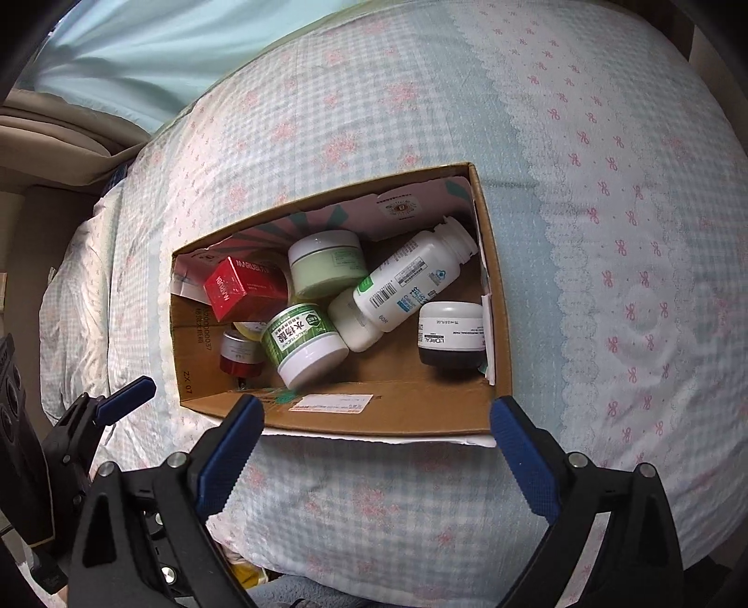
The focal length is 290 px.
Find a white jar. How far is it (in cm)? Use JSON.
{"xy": [427, 262], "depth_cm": 21.2}
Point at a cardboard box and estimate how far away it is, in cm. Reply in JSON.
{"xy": [416, 400], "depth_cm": 20.9}
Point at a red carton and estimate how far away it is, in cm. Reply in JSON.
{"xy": [242, 290], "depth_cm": 21.1}
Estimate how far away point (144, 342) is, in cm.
45.4
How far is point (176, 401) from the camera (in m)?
0.404
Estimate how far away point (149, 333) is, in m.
0.445
